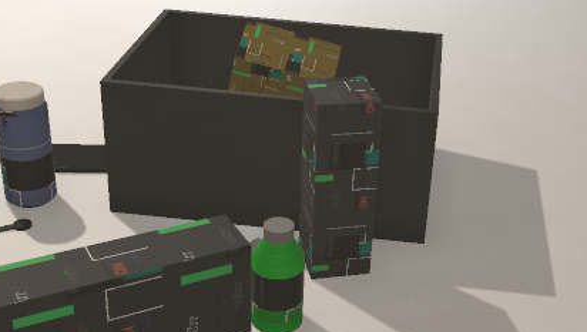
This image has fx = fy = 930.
The bottle at pixel (277, 279) is at a depth of 91 cm.
Along the camera's viewing axis, the box at pixel (339, 174) is 97 cm out.
Along the camera's viewing axis, the spot at pixel (472, 117) is 141 cm out.
The spot at pixel (165, 161) appears at a camera distance of 110 cm.
